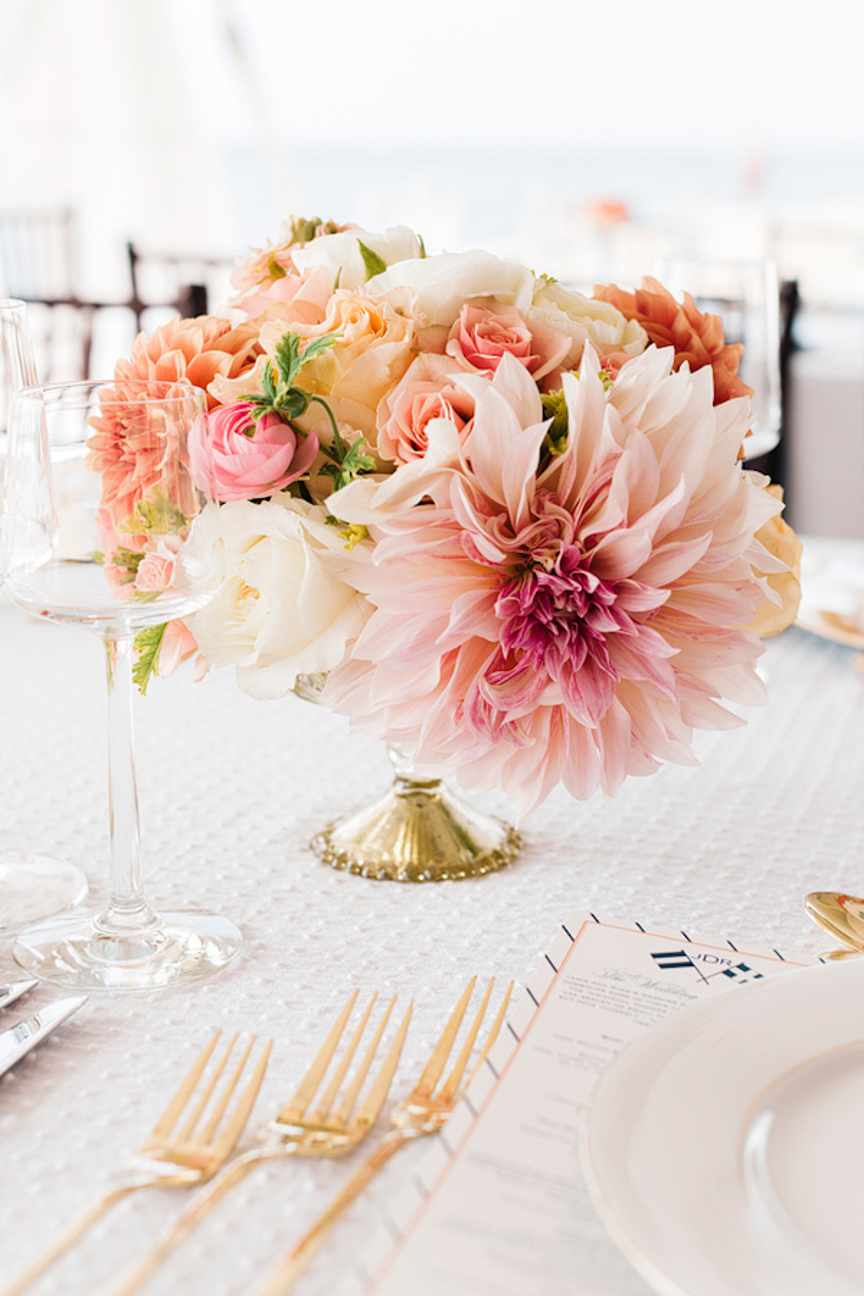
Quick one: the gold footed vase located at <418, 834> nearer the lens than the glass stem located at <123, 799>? No.
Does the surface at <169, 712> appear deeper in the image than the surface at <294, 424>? Yes.
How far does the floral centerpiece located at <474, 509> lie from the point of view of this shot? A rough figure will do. ~66 centimeters.
